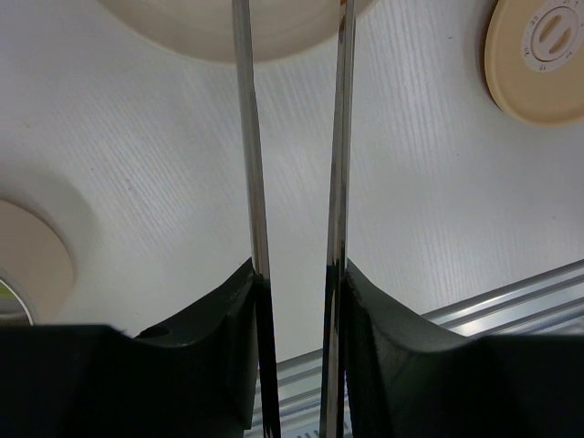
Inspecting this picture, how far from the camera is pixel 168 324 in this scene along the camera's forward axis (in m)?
0.08

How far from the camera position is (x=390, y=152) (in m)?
0.26

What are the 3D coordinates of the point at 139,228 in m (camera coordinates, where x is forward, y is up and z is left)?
(0.266, -0.007, 0.118)

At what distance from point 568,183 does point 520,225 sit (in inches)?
1.89

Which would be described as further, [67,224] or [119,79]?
[67,224]

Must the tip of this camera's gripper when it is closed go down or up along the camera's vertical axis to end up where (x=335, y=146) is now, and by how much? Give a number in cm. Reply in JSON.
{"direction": "up", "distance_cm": 7.1}

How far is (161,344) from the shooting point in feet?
0.20

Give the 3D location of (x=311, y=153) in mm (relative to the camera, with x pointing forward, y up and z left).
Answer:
(252, 46, -11)

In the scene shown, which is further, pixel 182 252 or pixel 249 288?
pixel 182 252

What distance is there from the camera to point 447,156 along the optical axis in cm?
26.4

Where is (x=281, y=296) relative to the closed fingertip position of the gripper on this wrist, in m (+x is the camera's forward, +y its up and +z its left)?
(0.160, -0.047, 0.014)

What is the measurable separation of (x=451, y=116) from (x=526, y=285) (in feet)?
0.63

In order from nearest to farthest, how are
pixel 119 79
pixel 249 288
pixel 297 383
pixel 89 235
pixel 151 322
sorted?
pixel 249 288
pixel 119 79
pixel 89 235
pixel 151 322
pixel 297 383

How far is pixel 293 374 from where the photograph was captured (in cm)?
35.6

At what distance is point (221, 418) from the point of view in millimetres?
76

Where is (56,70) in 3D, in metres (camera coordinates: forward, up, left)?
(0.211, 0.089, 0.144)

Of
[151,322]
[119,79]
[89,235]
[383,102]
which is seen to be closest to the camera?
[119,79]

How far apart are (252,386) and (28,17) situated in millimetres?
230

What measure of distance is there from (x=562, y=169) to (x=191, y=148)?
0.28 m

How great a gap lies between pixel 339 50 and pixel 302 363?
28.0cm

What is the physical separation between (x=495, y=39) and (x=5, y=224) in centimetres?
32.8

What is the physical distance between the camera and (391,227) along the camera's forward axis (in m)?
0.29

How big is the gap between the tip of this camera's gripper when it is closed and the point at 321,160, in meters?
0.12

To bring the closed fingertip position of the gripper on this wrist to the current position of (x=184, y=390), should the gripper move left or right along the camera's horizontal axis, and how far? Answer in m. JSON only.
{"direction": "left", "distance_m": 0.019}

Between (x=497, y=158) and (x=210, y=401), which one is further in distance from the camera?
(x=497, y=158)

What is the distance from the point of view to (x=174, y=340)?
2.61 inches

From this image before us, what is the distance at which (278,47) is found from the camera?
0.667ft
